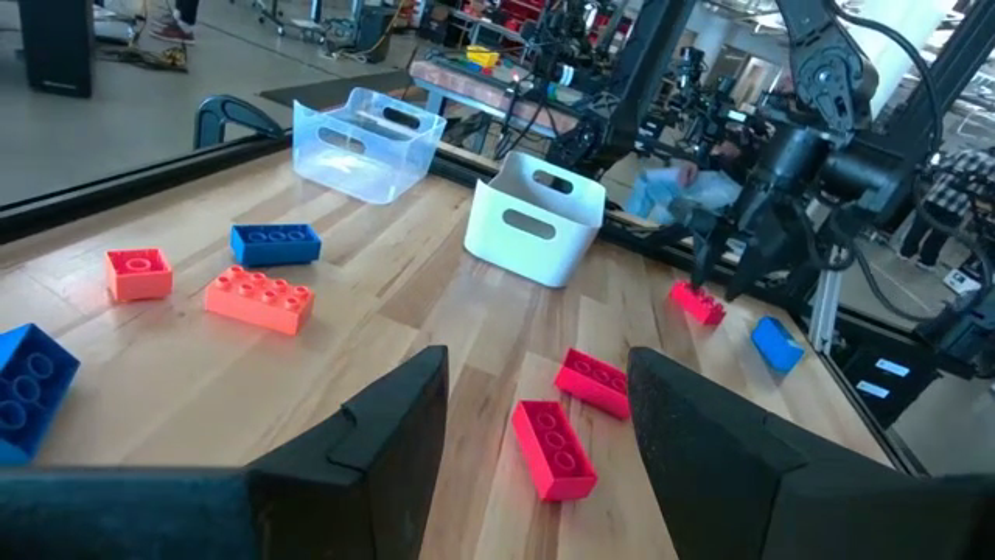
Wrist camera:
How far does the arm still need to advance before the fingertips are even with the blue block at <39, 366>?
Roughly 12.0 centimeters.
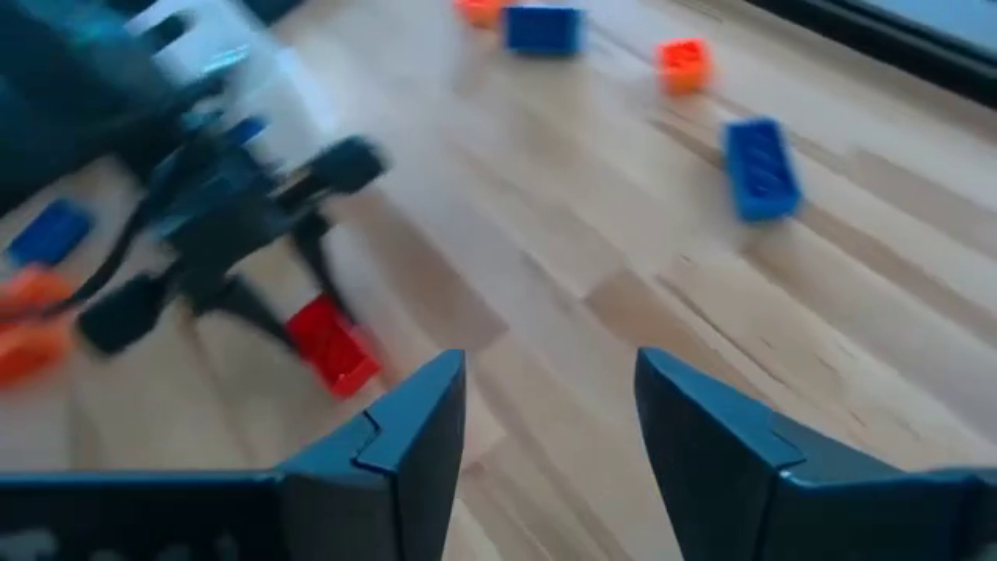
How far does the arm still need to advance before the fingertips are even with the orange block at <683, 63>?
Roughly 30.5 centimeters.
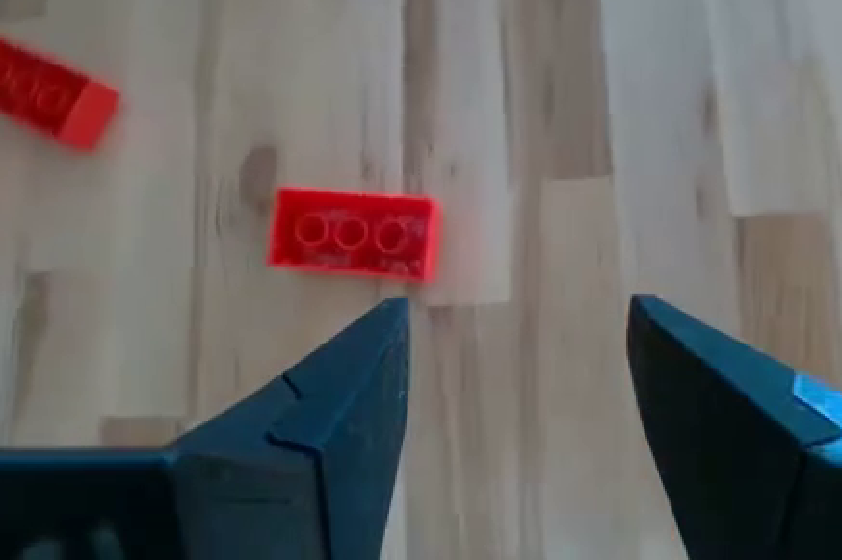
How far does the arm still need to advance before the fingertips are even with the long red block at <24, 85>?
Roughly 18.2 centimeters.
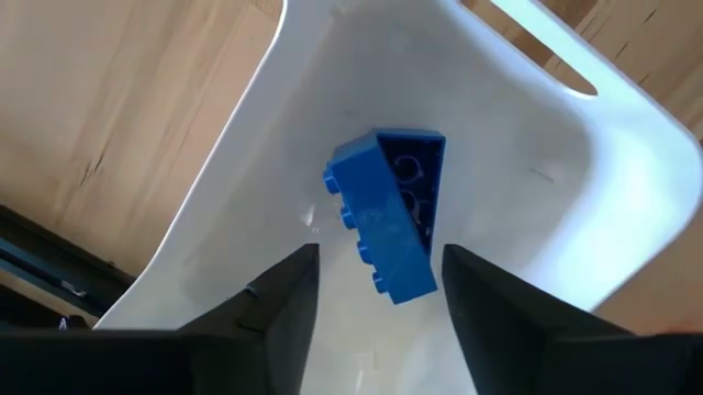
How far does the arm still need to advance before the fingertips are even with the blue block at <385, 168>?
Roughly 2.7 centimeters.
